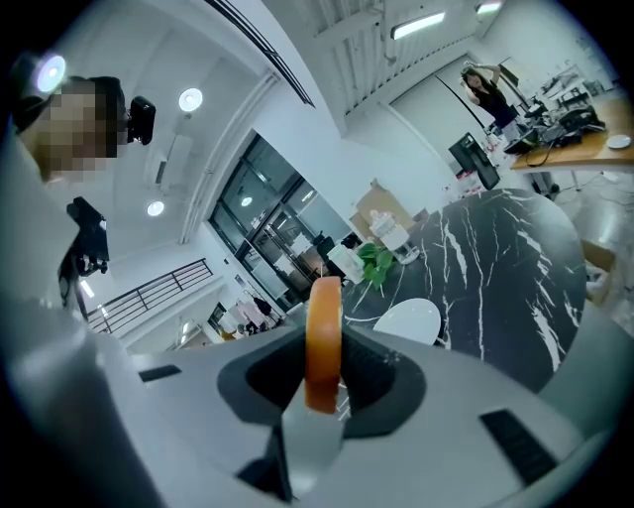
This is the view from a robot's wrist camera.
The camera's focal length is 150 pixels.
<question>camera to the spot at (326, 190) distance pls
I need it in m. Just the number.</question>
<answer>3.16</answer>
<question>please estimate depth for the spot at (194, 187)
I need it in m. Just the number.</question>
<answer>3.56</answer>
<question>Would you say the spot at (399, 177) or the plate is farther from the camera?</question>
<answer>spot at (399, 177)</answer>
